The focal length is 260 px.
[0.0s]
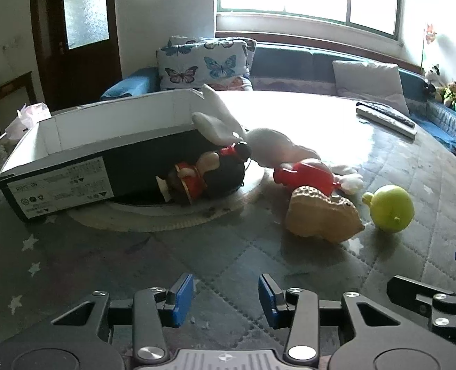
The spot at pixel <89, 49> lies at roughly 188.2 cm from the camera.
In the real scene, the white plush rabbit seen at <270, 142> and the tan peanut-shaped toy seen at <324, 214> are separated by 11.2 cm, point to point.
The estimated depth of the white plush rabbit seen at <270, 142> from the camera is 28.8 cm.
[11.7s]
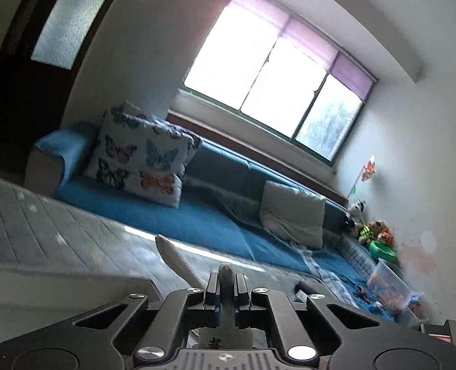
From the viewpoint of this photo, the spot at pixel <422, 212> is 173.2 cm away.
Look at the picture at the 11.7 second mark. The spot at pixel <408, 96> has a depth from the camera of 223.1 cm.
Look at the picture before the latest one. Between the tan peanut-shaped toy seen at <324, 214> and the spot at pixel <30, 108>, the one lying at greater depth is the spot at pixel <30, 108>.
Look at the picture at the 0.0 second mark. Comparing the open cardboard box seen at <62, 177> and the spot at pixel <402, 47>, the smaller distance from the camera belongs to the open cardboard box seen at <62, 177>.
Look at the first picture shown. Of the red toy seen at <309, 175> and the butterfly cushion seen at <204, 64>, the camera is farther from the butterfly cushion.
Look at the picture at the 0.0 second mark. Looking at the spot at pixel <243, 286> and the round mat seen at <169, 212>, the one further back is the round mat seen at <169, 212>.
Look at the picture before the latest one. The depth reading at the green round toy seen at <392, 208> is 21.0 cm.
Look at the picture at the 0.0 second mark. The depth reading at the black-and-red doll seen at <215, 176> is 25.4 cm.
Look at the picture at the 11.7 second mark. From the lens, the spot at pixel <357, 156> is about 272.3 cm away.
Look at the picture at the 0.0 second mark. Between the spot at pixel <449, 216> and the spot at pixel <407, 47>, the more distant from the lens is the spot at pixel <407, 47>.
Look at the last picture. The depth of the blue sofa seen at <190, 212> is 155.9 cm.
